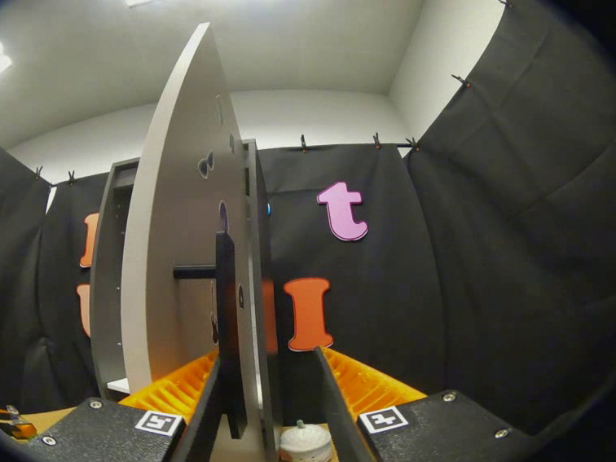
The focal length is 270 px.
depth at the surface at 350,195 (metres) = 1.2
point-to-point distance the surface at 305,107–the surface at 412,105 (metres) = 1.0
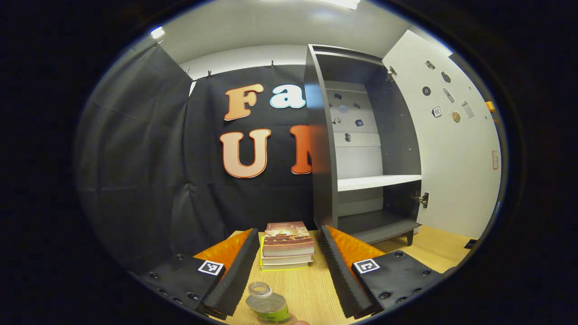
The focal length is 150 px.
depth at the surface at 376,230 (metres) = 0.4
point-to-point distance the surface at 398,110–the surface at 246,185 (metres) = 0.9
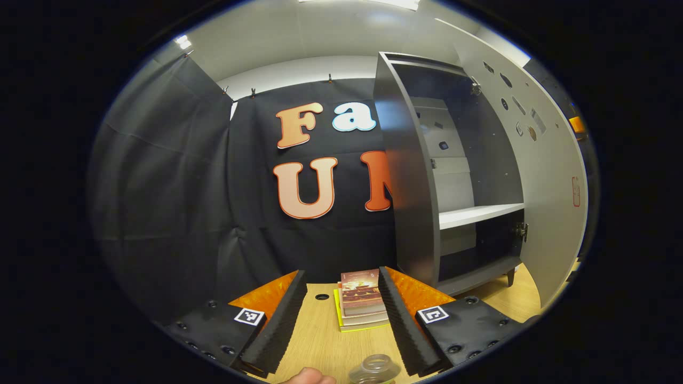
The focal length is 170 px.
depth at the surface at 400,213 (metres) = 0.5
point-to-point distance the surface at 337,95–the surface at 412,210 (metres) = 0.9
